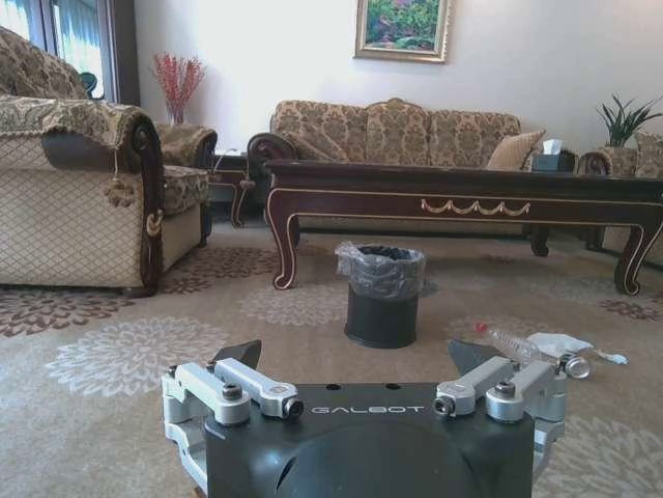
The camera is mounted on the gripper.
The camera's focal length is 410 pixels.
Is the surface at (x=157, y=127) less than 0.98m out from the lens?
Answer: no
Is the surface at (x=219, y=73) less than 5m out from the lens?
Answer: yes
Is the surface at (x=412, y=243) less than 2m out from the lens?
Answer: no
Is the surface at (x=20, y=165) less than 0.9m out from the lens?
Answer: no
